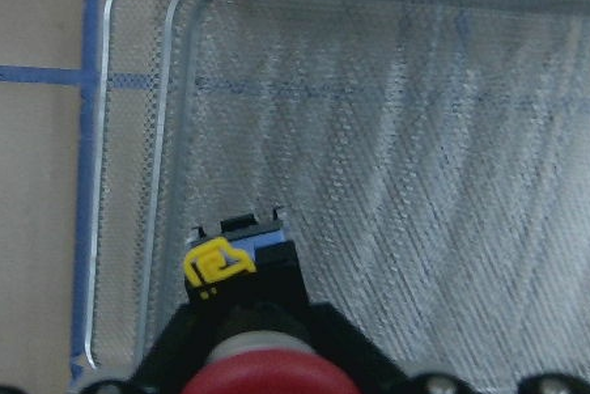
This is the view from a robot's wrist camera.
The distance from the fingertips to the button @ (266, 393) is 4.0 centimetres.
